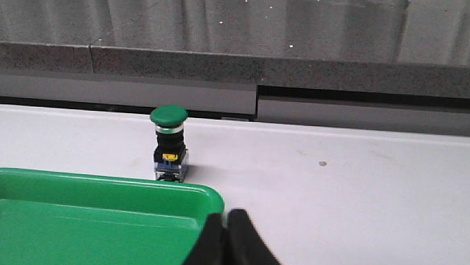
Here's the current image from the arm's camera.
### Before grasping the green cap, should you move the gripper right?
No

